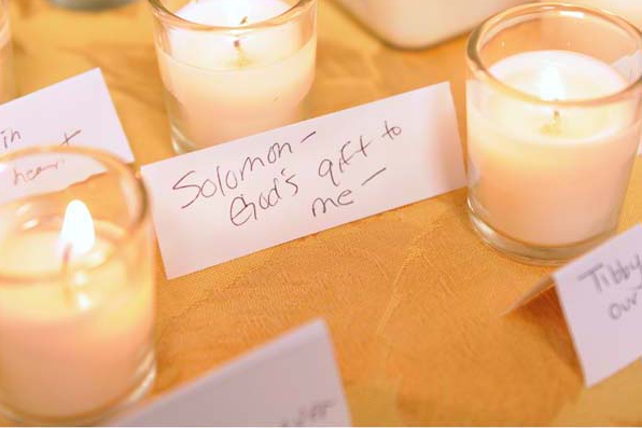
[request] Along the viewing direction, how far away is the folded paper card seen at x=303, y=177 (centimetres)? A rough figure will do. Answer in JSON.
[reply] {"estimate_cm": 43}
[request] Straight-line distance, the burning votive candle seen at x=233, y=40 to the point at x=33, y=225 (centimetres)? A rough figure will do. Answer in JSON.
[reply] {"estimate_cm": 9}
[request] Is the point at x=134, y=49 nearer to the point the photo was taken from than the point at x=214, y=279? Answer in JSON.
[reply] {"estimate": false}
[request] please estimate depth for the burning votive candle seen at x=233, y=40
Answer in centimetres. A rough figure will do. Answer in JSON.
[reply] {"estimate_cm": 44}
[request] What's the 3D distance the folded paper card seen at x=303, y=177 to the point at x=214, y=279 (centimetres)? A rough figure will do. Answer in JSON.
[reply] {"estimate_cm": 4}
